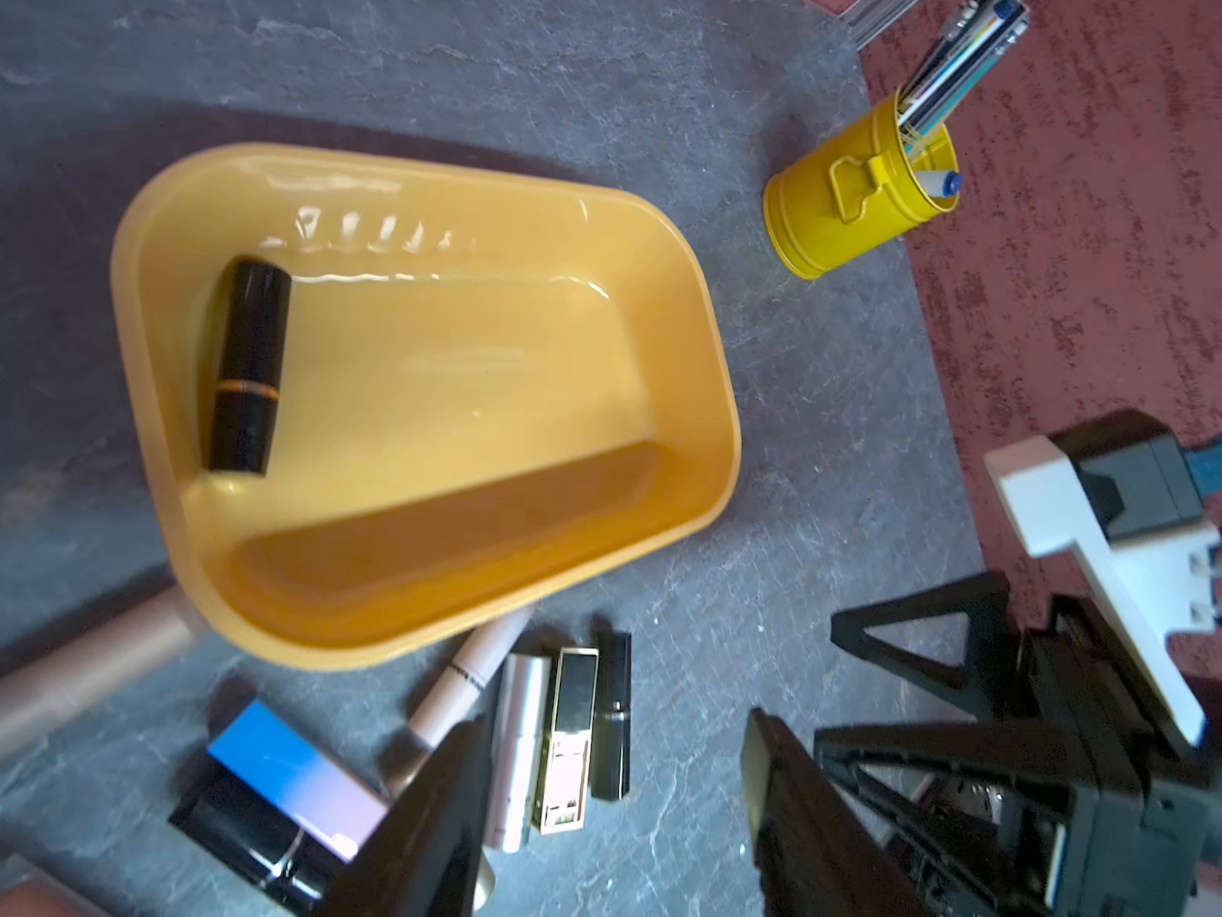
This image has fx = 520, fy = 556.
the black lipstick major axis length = 3.1 inches
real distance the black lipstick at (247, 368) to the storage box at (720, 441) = 8.6 inches
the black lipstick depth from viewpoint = 7.7 inches
